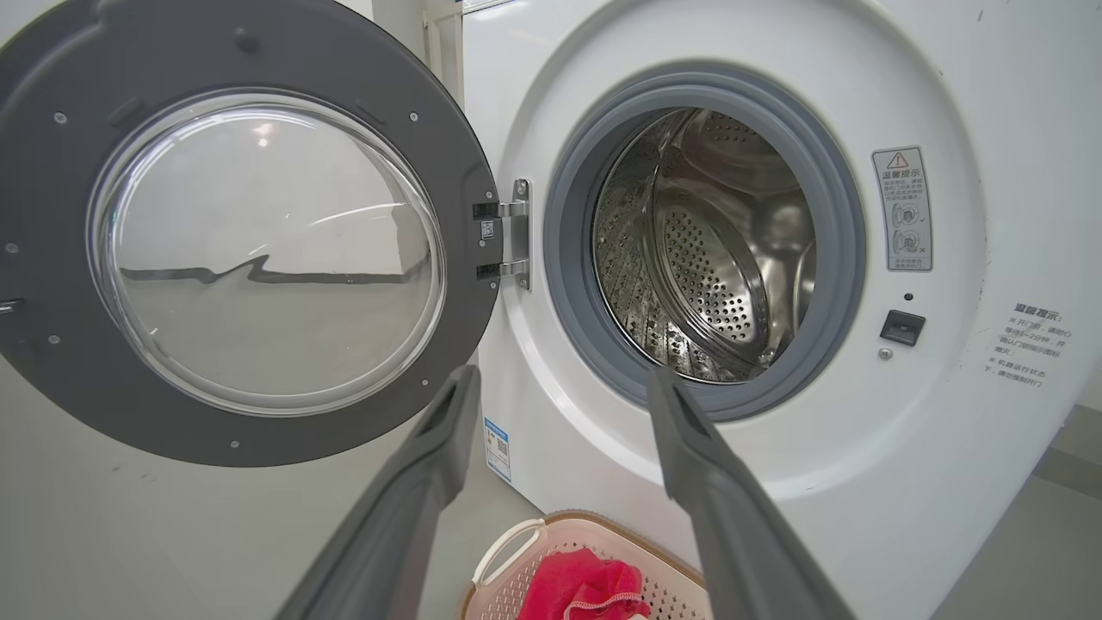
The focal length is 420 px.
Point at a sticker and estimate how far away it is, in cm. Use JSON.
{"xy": [900, 173], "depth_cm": 26.8}
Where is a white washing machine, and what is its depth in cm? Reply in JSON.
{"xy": [277, 239], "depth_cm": 36.9}
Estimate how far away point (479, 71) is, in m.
0.487
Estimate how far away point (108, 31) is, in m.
0.282
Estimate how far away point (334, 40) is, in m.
0.358
